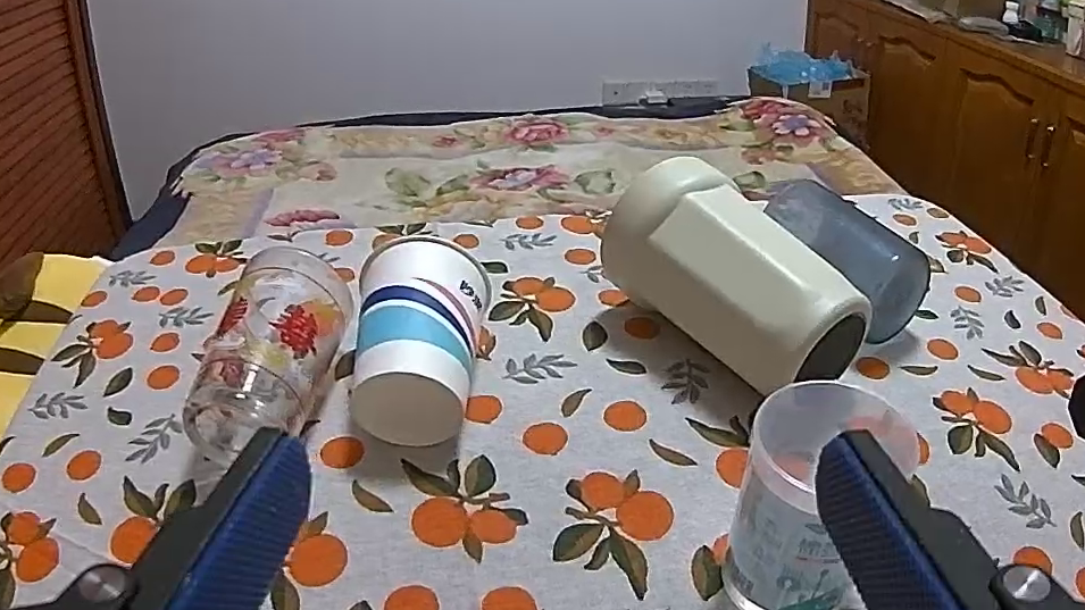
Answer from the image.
Q1. In the real world, how wide is the paper cup at x=423, y=287?
A1. 5.5cm

Q2. What's the distance from my viewpoint to the paper cup at x=423, y=287?
A2. 32.0cm

